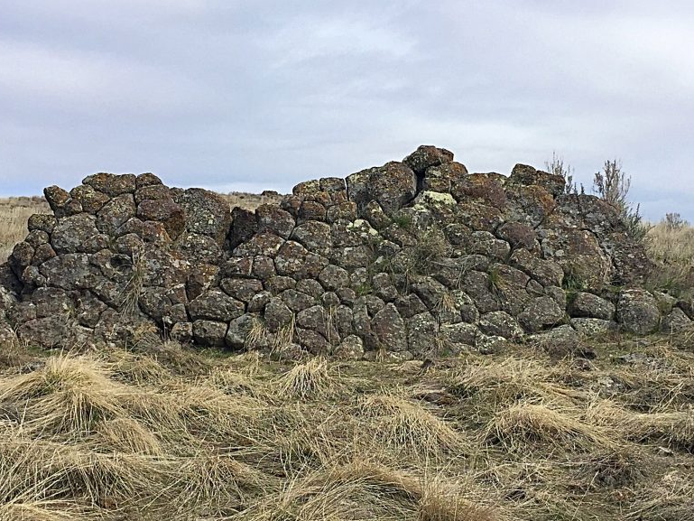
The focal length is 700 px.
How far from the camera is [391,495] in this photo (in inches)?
158

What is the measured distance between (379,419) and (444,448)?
1.79ft

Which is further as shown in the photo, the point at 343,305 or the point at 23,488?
the point at 343,305

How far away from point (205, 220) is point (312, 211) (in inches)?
47.4

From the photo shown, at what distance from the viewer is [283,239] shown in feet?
25.1

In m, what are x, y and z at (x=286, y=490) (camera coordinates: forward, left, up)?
(4.01, 0.35, -1.32)

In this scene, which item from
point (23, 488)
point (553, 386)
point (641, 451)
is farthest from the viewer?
point (553, 386)

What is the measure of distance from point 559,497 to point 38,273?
5643mm

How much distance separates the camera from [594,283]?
7.89 m

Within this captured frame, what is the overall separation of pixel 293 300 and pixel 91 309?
2061 mm

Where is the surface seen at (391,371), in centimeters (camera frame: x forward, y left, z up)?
(647, -41, -103)

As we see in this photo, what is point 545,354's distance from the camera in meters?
6.80

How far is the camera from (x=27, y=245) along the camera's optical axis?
7.48 metres

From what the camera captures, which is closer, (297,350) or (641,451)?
(641,451)

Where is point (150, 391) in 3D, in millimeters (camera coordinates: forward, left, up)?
(5554, 1558, -1037)

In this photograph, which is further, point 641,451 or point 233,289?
point 233,289

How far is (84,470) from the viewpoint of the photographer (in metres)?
4.08

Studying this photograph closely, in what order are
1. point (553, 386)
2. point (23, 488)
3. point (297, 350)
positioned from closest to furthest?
point (23, 488), point (553, 386), point (297, 350)

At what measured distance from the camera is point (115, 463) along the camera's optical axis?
421 cm

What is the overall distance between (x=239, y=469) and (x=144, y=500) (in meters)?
0.58

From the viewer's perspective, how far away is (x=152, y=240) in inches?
296

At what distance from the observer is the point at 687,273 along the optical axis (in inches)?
332

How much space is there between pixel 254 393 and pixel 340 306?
175cm
